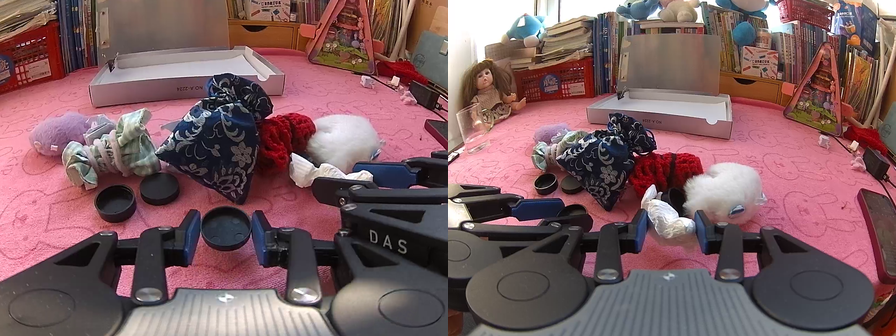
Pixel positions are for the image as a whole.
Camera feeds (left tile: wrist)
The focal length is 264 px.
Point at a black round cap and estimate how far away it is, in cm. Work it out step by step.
Pixel: (226, 229)
Opposite edges: (226, 206), (226, 251)
Apparent size = 251 - 206 = 45 px
True size ≈ 2.9 cm
Distance = focal length · true size / apparent size = 264 · 2.9 / 45 = 17.0 cm
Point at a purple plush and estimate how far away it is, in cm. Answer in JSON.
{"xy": [57, 133], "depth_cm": 22.7}
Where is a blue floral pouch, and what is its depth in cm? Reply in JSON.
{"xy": [217, 145], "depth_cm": 18.2}
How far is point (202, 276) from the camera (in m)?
0.150
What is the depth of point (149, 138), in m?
0.218
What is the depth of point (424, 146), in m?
0.291
